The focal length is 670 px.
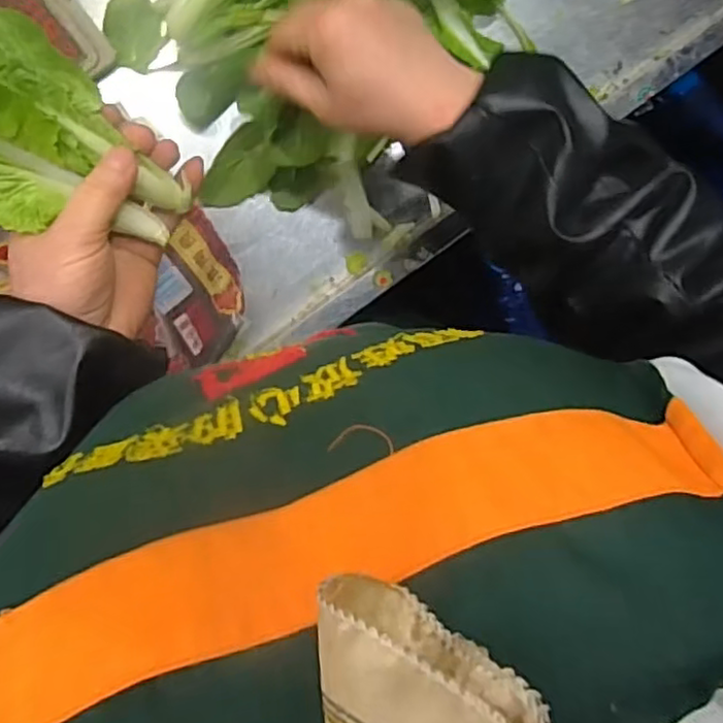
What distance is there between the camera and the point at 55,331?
0.303 meters

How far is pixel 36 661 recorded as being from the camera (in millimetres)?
204

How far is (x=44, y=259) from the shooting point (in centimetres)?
31.0

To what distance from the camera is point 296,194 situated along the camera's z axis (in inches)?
18.44

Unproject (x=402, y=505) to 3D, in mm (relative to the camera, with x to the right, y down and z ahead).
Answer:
(12, 42, 222)

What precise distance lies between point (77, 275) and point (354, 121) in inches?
6.34

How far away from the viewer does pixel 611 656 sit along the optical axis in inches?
7.29

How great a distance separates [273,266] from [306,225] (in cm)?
3.8

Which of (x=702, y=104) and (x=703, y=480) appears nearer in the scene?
(x=703, y=480)

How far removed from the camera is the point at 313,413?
0.832 feet

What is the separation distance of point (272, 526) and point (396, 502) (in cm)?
4.0

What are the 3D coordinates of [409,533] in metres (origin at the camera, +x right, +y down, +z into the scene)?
(0.014, 0.048, 0.216)

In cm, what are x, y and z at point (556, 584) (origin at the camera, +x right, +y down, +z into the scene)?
(5.1, 5.6, 19.8)

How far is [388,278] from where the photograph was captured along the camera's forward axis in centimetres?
47.7

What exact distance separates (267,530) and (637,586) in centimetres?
10.6

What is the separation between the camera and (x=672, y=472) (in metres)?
0.217

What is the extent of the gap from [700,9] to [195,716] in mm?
573

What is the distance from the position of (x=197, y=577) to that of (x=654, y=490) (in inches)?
5.35

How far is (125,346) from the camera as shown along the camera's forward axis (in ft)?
1.062
